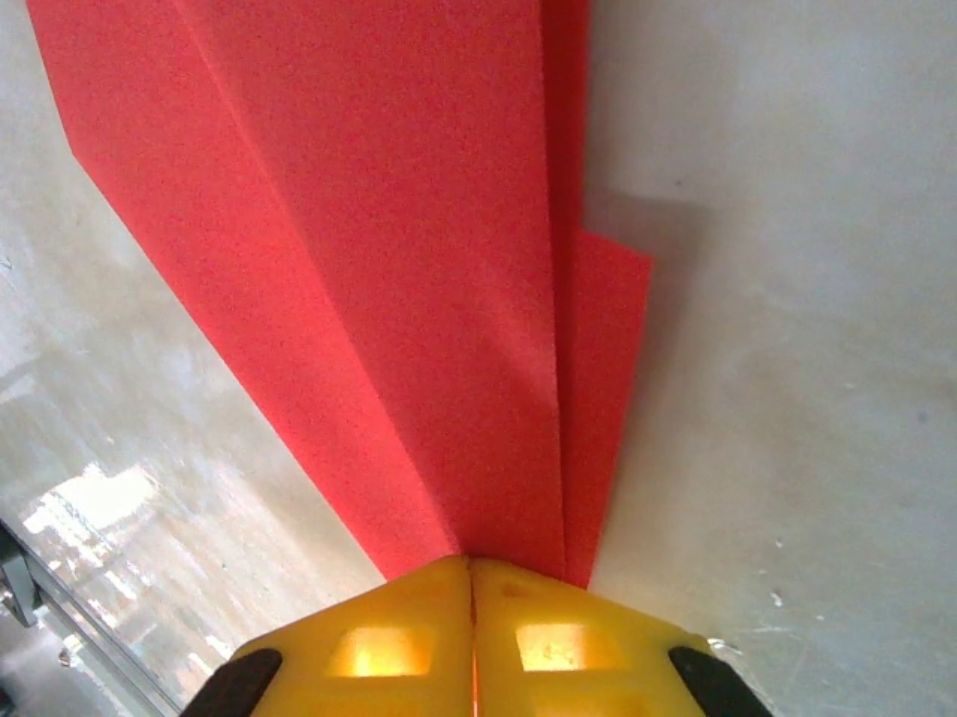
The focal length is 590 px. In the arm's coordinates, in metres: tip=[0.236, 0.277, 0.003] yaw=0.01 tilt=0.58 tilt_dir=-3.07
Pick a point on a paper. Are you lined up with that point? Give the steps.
Paper: at (404, 269)
Where the gripper would land: (482, 586)
Offset right in the image ≈ -0.010 m
Offset up in the image ≈ 0.051 m
Image right, in the arm's axes = (cos(yaw), sin(yaw)) = (cos(0.01), sin(0.01)) = (1.000, 0.010)
Image up, in the arm's axes = (-sin(yaw), cos(yaw)) = (-0.010, 1.000)
Move = offset right × image right + offset up × image up = -0.010 × (1.000, 0.010) + 0.051 × (-0.010, 1.000) = (-0.011, 0.051) m
New position = tip + move = (0.236, 0.277) + (-0.011, 0.051) = (0.225, 0.328) m
Length of the move = √((-0.011)² + 0.051²) = 0.052 m
Lined up (within 0.02 m)? 0.052 ≥ 0.02, so no
